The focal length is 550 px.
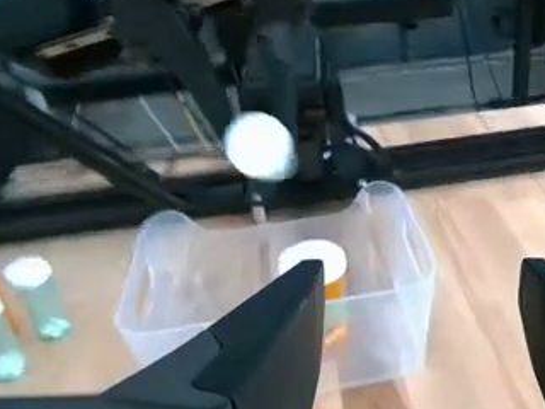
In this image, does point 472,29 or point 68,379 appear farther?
point 472,29

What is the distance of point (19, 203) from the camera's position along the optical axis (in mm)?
629

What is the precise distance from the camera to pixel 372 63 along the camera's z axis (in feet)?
11.233

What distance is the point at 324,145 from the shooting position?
57.0 centimetres

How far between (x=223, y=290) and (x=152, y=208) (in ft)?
0.528

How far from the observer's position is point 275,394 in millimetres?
74

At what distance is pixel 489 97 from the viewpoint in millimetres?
2890

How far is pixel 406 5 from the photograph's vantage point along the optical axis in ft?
2.799

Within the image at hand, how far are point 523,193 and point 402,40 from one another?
120.08 inches

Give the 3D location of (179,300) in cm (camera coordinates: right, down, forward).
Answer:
(-7.0, 7.6, 46.0)

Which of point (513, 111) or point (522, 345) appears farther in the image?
point (513, 111)

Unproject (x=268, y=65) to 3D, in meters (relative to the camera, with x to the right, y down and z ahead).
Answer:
(-0.001, -0.065, 0.262)

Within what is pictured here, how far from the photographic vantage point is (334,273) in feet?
1.166

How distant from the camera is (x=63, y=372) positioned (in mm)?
425

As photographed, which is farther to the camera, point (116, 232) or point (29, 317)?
point (116, 232)

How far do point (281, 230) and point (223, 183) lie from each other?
0.441 feet

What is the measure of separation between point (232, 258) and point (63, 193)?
25.0 cm
